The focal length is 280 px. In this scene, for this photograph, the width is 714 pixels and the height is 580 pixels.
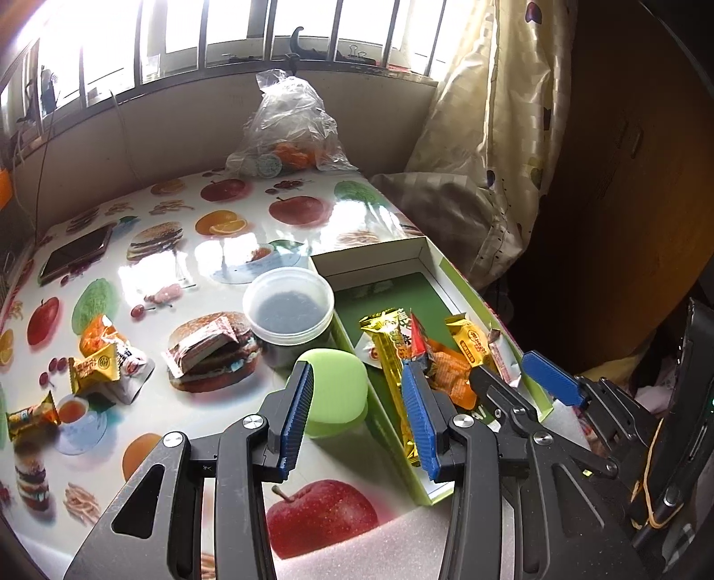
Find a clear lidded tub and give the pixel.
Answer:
[288, 308]

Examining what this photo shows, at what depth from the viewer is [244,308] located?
19.4 centimetres

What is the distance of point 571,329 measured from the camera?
70.4 centimetres

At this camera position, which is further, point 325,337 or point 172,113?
point 172,113

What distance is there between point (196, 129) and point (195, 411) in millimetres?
537

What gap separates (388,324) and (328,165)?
0.339 metres

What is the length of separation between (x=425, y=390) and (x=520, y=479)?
50 mm

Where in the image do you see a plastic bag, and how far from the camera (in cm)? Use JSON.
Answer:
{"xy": [290, 130], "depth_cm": 39.2}

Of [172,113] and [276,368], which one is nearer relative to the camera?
[276,368]

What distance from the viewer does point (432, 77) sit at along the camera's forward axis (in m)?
0.541

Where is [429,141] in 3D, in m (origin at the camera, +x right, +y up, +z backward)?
(0.195, 0.416, -0.617)

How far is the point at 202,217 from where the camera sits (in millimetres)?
358

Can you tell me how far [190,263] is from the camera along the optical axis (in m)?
0.294

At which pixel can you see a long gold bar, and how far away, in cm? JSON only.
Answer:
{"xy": [391, 370], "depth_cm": 21.6}

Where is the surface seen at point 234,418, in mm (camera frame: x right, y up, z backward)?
(-98, -97, -193)

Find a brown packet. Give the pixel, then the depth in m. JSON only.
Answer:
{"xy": [201, 348], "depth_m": 0.213}

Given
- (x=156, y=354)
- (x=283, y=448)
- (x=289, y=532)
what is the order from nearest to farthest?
(x=283, y=448) < (x=289, y=532) < (x=156, y=354)

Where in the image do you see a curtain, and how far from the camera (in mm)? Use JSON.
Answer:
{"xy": [491, 134], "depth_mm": 475}

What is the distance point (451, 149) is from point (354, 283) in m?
0.567

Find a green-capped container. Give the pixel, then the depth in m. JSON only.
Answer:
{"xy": [335, 391], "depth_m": 0.160}

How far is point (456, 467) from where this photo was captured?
6.5 centimetres

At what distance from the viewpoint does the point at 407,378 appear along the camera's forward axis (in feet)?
0.368

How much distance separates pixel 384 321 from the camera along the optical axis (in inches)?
9.58
